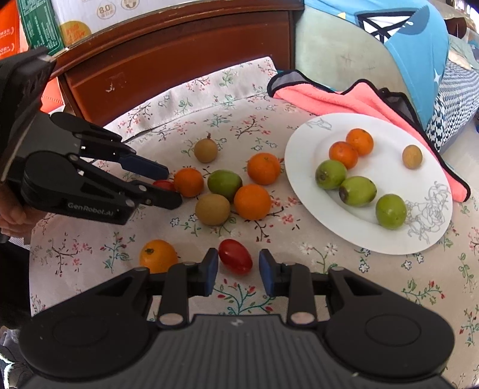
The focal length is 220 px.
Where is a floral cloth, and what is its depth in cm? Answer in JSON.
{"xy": [75, 255], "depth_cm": 19.1}
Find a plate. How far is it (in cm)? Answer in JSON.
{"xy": [424, 191], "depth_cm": 18.0}
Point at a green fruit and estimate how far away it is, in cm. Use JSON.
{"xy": [358, 191], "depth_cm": 17.1}
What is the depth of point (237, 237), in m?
0.188
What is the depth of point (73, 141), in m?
0.149
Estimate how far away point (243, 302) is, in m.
0.152
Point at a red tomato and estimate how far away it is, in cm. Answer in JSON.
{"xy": [235, 257], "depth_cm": 15.4}
